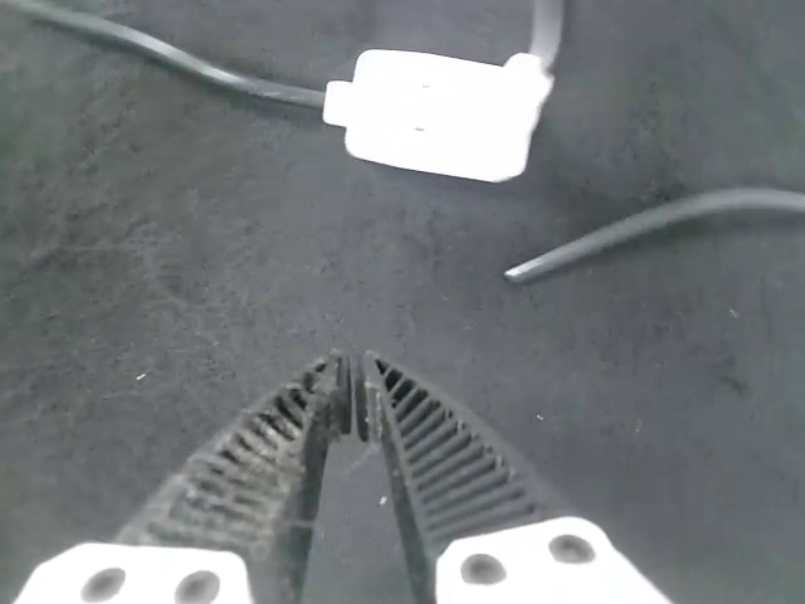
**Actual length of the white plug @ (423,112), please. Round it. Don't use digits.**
six centimetres

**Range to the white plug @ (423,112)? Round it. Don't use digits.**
seventeen centimetres

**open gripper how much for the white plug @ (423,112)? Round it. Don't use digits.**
three centimetres

